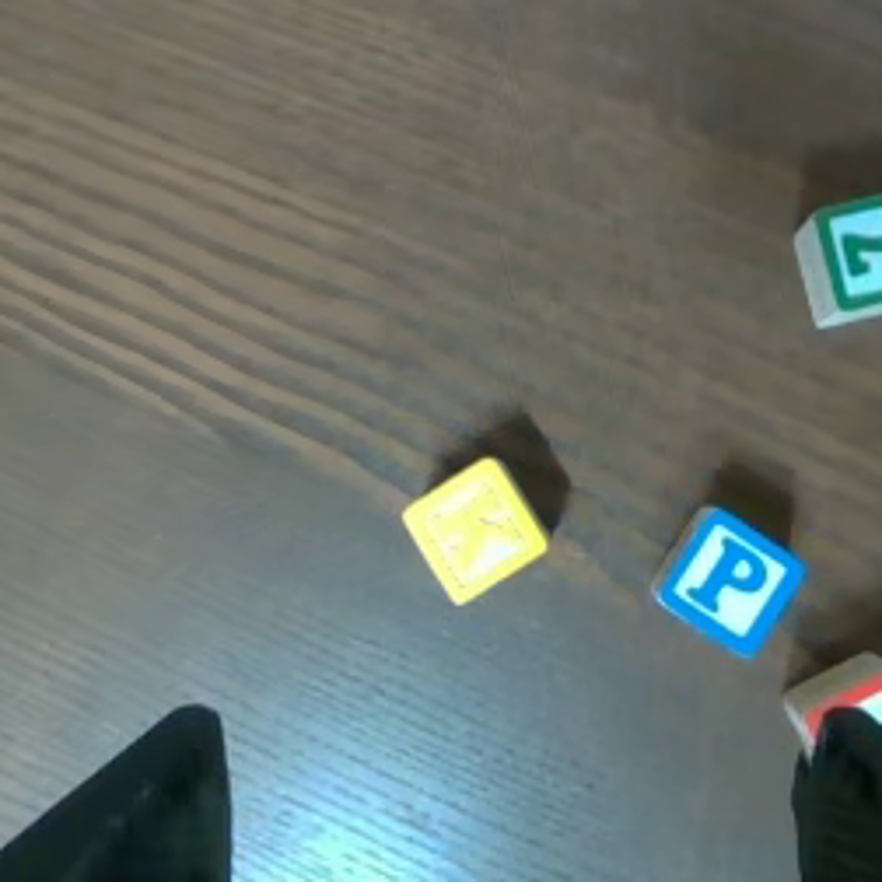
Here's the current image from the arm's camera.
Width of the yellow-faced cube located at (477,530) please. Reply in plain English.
In reality, the yellow-faced cube located at (477,530) is 3.1 cm wide.
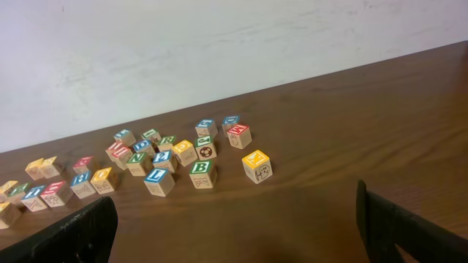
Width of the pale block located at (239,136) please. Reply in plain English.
In reality, the pale block located at (239,136) is 3.9 cm wide.
